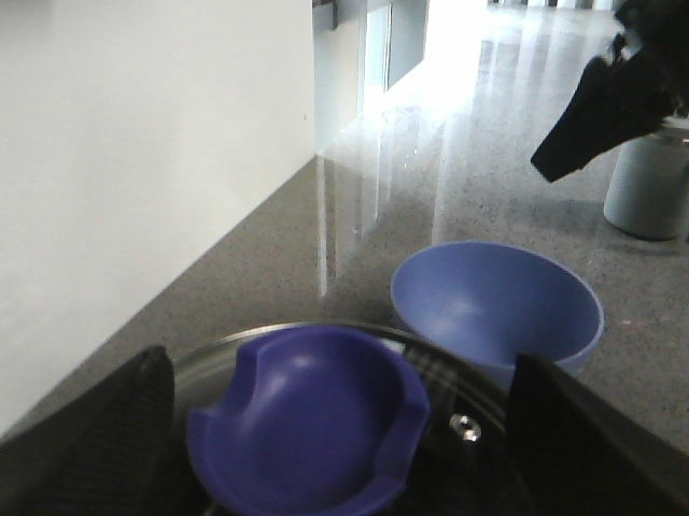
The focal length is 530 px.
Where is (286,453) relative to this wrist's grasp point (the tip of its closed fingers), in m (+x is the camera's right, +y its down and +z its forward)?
(-0.015, 0.024, 0.025)

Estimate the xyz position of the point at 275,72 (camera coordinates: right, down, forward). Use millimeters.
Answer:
(-80, -188, 611)

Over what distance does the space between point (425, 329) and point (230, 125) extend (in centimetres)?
28.8

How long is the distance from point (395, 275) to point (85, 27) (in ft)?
0.910

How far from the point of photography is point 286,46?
0.626m

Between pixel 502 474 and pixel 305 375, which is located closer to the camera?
pixel 305 375

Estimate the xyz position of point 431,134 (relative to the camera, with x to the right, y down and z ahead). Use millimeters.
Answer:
(137, -163, 848)

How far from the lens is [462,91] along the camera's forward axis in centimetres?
105.5

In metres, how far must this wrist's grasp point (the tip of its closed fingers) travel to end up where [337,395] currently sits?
0.039

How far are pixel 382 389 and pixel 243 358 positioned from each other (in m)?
0.041

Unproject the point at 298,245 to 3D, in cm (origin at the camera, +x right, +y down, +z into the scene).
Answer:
(-4.9, 1.0, 55.6)

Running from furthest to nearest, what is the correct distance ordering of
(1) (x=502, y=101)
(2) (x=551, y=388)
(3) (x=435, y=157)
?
(1) (x=502, y=101) > (3) (x=435, y=157) > (2) (x=551, y=388)

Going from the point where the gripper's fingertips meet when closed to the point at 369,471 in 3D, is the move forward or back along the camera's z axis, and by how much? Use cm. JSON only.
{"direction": "forward", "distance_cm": 2.3}

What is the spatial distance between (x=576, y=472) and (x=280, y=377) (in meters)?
0.090

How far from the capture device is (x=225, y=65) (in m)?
0.517

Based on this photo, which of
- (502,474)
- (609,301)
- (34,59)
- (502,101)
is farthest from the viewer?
(502,101)

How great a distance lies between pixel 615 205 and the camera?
0.601 m

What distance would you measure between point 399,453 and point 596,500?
7.2 cm

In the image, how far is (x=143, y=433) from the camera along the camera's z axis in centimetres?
9.1

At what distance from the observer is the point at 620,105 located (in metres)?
0.299

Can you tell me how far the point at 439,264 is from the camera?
0.444 m

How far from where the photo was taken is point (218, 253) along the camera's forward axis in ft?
1.772

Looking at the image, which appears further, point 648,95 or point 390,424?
point 648,95

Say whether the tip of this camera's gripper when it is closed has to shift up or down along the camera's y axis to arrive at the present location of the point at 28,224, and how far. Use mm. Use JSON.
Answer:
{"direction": "up", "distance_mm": 41}

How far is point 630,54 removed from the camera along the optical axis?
294mm

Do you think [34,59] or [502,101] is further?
[502,101]
